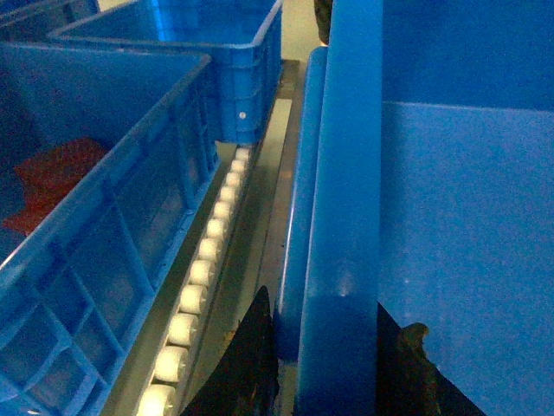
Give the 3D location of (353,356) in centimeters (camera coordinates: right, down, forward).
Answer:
(1.4, 2.8, 6.8)

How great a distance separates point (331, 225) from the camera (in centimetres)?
7.7

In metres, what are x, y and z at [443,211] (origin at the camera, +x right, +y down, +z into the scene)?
(0.114, -0.003, 0.249)

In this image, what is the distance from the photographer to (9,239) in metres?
0.44

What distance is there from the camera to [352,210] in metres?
0.08

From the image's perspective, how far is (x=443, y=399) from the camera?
0.06m

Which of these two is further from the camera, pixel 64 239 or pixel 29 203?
pixel 29 203

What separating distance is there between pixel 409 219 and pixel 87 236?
8.98 inches

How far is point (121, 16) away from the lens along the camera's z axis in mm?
712

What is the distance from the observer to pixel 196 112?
44.3 cm

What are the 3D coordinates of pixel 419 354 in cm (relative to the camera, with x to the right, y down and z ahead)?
(2.5, 2.6, 6.5)

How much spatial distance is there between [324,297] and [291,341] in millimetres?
17

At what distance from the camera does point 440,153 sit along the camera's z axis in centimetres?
27.1

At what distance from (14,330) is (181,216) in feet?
0.85

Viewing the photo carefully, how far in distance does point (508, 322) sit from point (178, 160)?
0.35 meters

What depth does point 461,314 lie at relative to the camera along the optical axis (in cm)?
21.7

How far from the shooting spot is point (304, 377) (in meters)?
0.07

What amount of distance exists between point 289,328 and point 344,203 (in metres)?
0.03

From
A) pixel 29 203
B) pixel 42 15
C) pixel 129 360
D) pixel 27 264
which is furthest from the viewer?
pixel 42 15

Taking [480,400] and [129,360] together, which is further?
[129,360]

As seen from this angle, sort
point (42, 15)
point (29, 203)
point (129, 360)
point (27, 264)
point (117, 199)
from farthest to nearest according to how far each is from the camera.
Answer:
1. point (42, 15)
2. point (29, 203)
3. point (129, 360)
4. point (117, 199)
5. point (27, 264)

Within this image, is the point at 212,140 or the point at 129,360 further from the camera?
the point at 212,140
